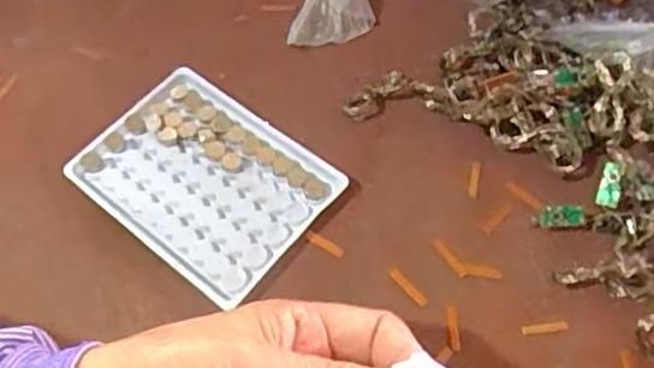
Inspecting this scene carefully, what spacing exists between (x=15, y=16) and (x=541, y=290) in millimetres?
374

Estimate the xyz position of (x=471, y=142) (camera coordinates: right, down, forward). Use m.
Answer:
(0.082, -0.023, 0.380)

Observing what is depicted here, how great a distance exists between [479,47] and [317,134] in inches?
4.11

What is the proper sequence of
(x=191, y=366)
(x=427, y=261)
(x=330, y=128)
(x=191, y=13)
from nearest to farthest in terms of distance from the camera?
(x=191, y=366) → (x=427, y=261) → (x=330, y=128) → (x=191, y=13)

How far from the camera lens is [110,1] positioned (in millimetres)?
456

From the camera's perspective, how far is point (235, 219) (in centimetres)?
35.7

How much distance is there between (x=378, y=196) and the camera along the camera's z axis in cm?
36.2

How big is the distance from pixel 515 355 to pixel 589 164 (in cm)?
11.8

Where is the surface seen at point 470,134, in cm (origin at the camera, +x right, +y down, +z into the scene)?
(8.2, -2.8, 38.3)

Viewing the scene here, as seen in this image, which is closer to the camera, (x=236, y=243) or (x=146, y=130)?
(x=236, y=243)

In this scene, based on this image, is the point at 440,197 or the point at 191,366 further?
the point at 440,197

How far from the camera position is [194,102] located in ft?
1.301

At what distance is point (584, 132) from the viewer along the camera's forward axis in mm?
357

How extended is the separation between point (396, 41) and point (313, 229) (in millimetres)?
140

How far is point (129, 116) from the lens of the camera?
0.386 metres

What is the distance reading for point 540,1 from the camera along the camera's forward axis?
0.426 m

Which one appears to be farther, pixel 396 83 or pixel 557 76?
pixel 396 83

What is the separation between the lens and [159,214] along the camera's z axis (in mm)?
358

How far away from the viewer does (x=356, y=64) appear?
0.406 metres

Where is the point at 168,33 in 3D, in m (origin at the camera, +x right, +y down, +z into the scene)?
(-0.103, -0.098, 0.438)

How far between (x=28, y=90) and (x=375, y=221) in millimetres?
236

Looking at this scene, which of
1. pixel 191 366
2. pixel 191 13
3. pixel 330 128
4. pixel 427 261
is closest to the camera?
pixel 191 366

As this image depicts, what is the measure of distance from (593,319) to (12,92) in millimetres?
359
